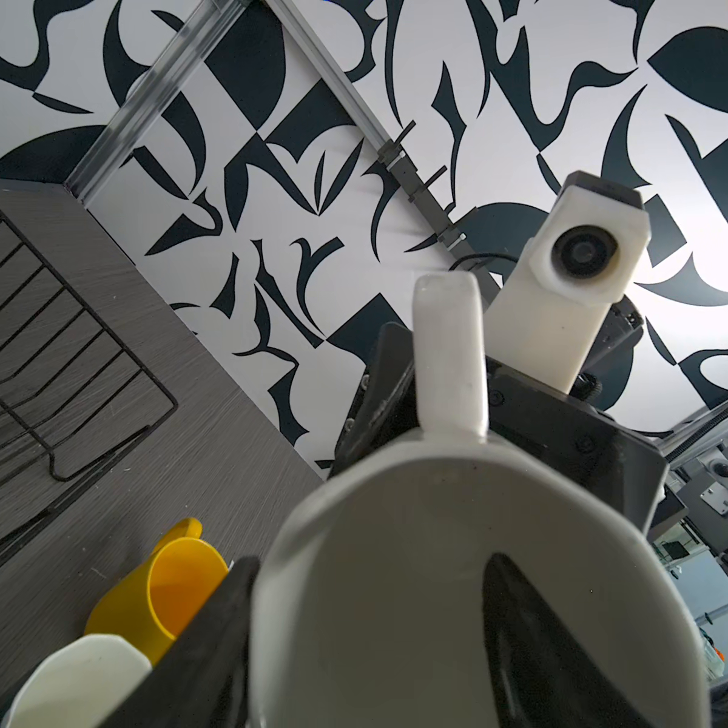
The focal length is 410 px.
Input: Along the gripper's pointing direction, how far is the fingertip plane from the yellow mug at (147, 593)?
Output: 14.1 cm.
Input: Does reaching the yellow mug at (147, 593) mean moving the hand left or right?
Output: Left, I think.
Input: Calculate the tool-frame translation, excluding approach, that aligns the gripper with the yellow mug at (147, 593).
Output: It's 17.0 cm to the left and 20.9 cm down.
